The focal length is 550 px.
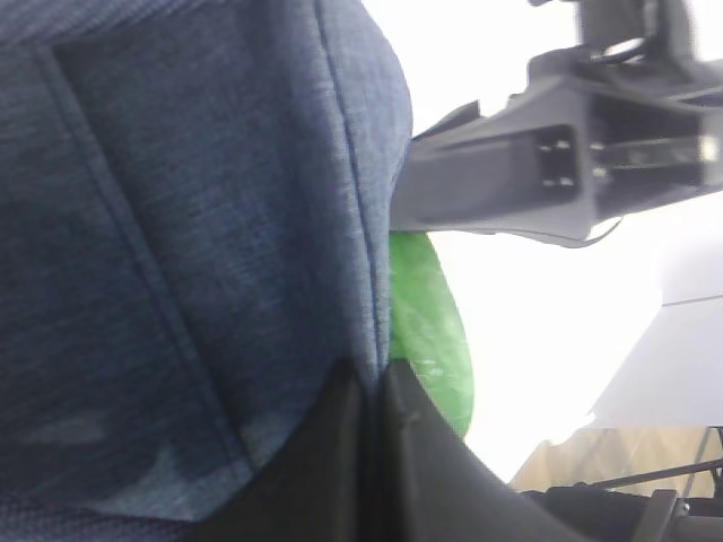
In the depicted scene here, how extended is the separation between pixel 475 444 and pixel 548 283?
0.692ft

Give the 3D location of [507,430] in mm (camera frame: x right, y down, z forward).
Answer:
(119, 146, 456)

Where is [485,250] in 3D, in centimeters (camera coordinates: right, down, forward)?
(11.0, -0.2, 49.4)

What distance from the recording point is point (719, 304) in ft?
4.858

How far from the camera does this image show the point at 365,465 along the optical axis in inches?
3.91

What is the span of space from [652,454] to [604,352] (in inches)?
91.44

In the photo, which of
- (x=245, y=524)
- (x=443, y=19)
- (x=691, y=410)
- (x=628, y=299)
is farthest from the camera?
(x=691, y=410)

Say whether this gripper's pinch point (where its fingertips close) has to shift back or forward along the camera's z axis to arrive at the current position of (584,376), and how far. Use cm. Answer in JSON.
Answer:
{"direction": "forward", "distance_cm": 45.7}

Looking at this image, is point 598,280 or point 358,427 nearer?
point 358,427

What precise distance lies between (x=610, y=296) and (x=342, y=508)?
0.678m

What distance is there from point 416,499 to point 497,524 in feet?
0.034

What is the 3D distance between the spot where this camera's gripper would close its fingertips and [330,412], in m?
0.030

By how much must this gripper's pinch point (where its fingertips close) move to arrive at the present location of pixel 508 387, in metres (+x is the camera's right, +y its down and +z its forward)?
(0.122, 0.083, 0.351)

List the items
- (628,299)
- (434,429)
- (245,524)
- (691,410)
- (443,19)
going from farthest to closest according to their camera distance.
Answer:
(691,410), (628,299), (443,19), (434,429), (245,524)

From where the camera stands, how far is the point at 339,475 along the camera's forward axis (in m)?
0.075

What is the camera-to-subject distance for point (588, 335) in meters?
0.606

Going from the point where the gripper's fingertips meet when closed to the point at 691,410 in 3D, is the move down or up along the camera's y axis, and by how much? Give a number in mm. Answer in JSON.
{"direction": "down", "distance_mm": 460}

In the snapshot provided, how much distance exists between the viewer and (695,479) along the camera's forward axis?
232.1cm

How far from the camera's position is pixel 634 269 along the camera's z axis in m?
0.755

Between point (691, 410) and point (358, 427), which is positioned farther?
point (691, 410)

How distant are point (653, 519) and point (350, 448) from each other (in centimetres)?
64.9

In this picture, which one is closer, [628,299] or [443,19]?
[443,19]

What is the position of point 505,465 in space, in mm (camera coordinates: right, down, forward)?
(114, 169, 443)

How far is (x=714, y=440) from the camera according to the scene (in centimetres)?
271.5

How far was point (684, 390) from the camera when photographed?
1.707 metres

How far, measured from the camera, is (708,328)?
153.7 centimetres

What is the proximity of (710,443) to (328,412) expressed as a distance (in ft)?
10.777
